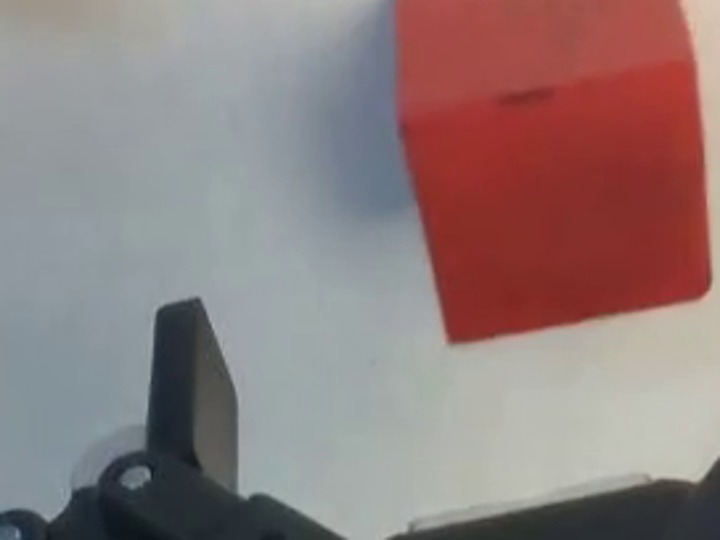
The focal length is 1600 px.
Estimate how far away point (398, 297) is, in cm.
35.2
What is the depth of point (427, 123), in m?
0.268
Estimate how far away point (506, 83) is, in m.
0.267
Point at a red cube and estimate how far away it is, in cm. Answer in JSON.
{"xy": [546, 64], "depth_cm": 26.8}
